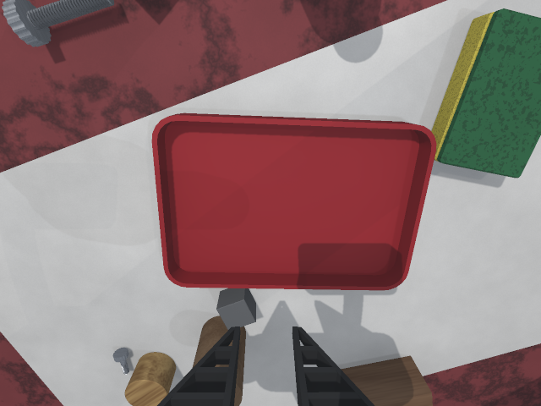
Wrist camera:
Seen from the camera, the spot at (57, 99) lies at a depth of 199 millimeters.
Of the block at (391, 382) and the tray at (289, 200), the one sitting further away is the block.
In camera coordinates, the bolt at (122, 357) has a depth of 261 millimeters.
